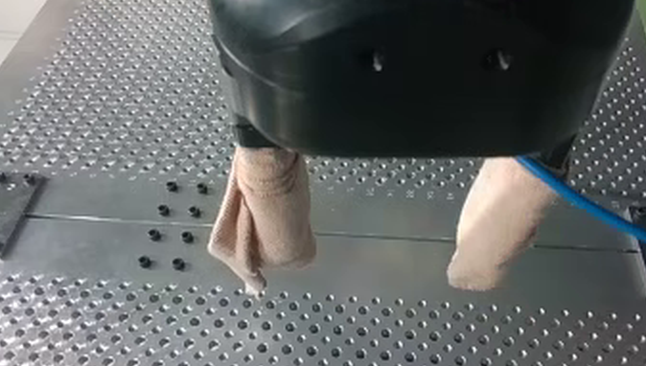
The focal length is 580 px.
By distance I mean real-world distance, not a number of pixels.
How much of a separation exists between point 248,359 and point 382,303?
120mm

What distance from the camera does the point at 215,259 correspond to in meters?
0.530

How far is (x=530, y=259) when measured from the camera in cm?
51.6

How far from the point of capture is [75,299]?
0.507 m

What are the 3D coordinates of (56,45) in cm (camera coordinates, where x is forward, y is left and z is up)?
(74.9, 32.7, 16.9)

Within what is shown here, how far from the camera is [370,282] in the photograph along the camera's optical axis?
50.7 centimetres

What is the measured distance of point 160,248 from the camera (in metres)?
0.540

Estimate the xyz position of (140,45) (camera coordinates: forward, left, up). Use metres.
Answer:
(0.749, 0.225, 0.171)

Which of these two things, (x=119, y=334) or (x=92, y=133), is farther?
(x=92, y=133)

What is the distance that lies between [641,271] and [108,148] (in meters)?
0.535

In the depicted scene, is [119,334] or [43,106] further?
[43,106]

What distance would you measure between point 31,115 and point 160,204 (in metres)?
0.206

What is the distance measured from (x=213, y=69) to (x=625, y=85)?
1.592ft

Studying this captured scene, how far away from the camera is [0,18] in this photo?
186.8 cm

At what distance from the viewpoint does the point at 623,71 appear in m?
0.686

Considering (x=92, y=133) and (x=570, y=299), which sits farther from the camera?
(x=92, y=133)

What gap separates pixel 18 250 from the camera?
1.785 ft
